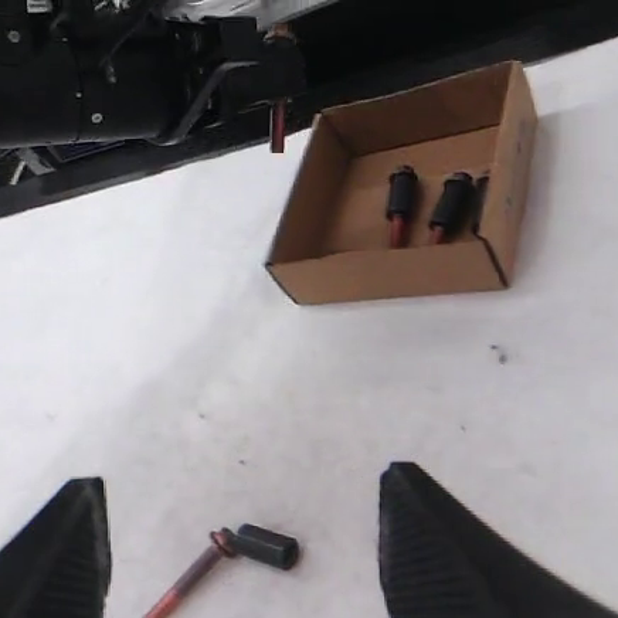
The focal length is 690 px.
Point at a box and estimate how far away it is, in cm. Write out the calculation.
Pixel: (397, 274)
Edges: (291, 192), (531, 174)
Size in the image = sqrt((531 - 291)**2 + (192 - 174)**2) = 241 px
Actual size ~ 15.8 cm
Depth = focal length * actual size / size in the image = 690 * 15.8 / 241 = 45.2 cm
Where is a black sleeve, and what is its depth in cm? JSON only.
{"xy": [268, 543], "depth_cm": 38.2}
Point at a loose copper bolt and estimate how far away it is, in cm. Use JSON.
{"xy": [184, 581], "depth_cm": 40.7}
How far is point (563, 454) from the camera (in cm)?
33.5
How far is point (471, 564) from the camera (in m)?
0.079
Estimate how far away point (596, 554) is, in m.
0.304
